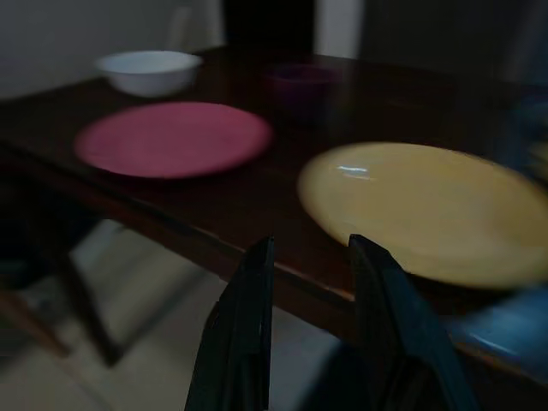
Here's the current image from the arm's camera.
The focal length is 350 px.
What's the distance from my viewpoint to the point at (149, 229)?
About 338mm.

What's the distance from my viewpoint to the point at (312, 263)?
About 255mm.

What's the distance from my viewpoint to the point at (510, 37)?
About 939mm.

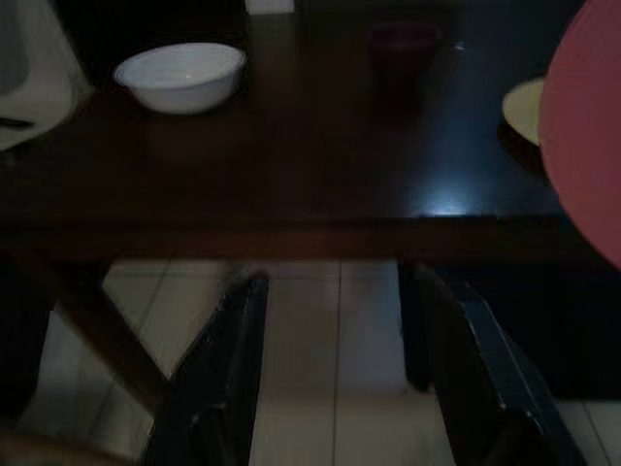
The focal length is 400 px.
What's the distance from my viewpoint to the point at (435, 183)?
About 381mm.

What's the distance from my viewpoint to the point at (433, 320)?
About 94mm.

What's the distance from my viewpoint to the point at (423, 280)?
About 102mm.

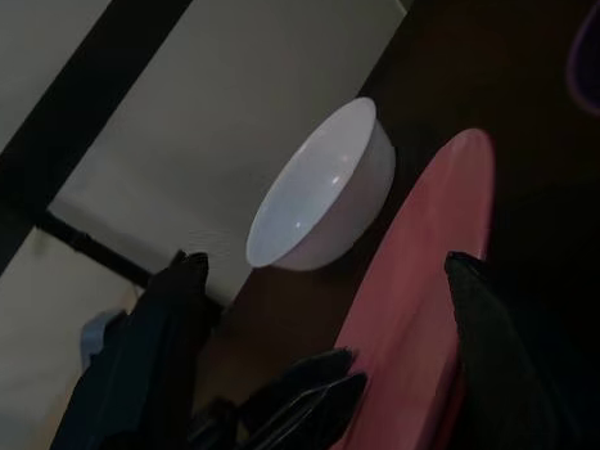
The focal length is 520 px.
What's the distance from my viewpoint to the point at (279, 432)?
About 209mm.

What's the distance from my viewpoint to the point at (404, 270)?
About 240mm.

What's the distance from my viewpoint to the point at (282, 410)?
About 216mm.

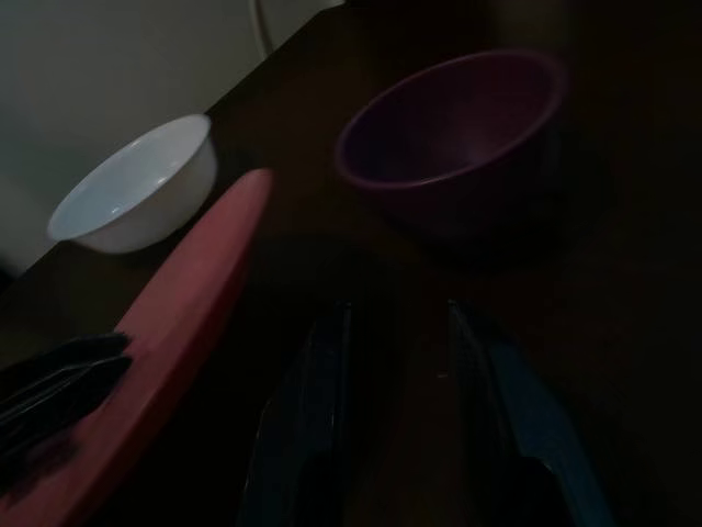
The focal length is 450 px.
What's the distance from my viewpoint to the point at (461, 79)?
About 208mm.

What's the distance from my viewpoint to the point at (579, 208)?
About 182mm.

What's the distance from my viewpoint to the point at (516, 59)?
About 187mm.

